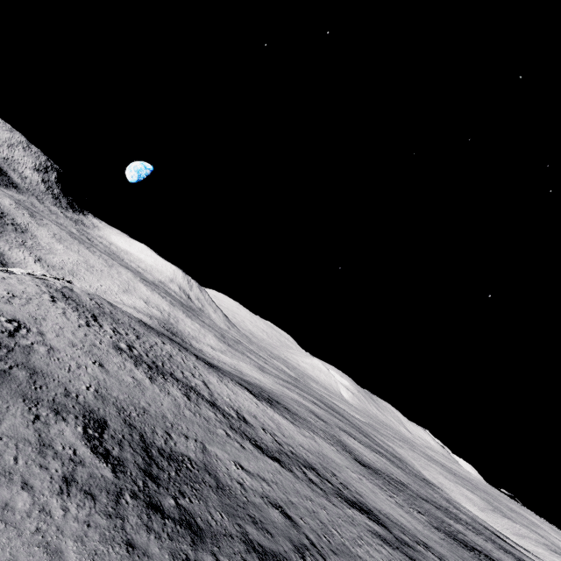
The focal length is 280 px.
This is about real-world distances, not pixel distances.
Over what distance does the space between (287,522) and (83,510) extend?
10.5 m

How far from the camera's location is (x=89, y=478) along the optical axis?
1041 cm

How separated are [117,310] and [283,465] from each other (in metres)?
32.9

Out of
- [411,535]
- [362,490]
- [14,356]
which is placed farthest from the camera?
[362,490]

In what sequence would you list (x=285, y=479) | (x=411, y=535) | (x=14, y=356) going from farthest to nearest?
(x=411, y=535), (x=285, y=479), (x=14, y=356)

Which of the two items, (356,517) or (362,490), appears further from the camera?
(362,490)

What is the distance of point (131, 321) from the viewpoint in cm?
4066

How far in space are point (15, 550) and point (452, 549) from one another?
36.8 m

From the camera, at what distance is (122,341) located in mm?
29359

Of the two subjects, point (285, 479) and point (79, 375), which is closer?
point (79, 375)

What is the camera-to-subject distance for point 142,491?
36.7 ft

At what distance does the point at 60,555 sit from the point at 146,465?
5.94 m

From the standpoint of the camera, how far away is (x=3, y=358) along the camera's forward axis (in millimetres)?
14734

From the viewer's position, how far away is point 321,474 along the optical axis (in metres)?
26.9

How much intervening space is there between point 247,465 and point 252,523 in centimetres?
636

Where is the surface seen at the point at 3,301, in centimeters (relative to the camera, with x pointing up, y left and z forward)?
(-162, 2084, 2114)

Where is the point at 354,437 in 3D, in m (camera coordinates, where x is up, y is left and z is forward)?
(-37.51, -17.66, 66.88)

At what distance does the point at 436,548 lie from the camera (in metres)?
24.7

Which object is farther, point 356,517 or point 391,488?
point 391,488

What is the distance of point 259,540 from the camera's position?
1223 centimetres

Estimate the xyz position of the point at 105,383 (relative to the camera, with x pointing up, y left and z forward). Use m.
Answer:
(-6.85, 11.63, 18.66)

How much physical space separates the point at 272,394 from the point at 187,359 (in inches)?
1126

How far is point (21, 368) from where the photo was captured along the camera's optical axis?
14789mm
